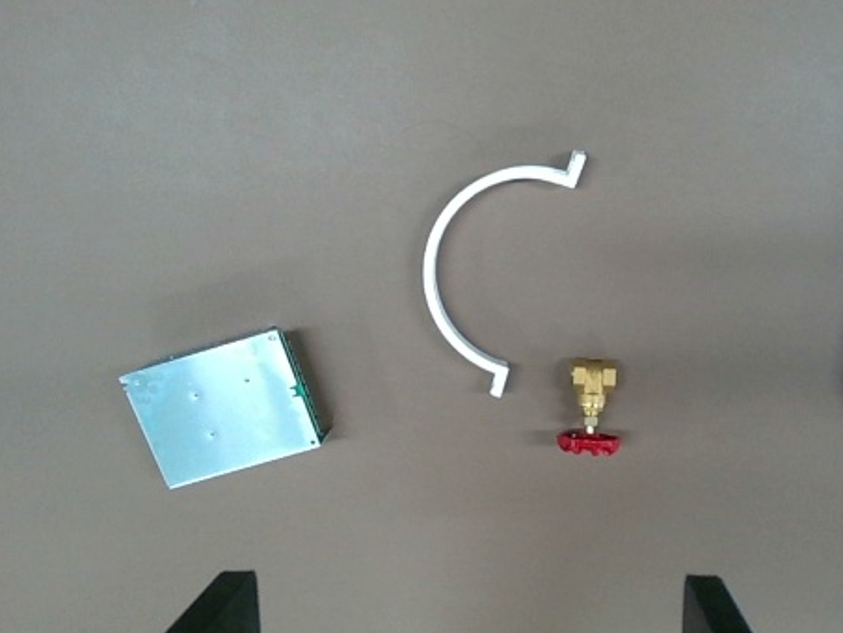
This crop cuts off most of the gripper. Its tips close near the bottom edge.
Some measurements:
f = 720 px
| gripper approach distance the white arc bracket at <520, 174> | 38.4 cm |
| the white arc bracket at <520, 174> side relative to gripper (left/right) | right |
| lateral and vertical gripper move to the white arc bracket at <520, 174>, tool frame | right 1.3 cm; up 15.3 cm |
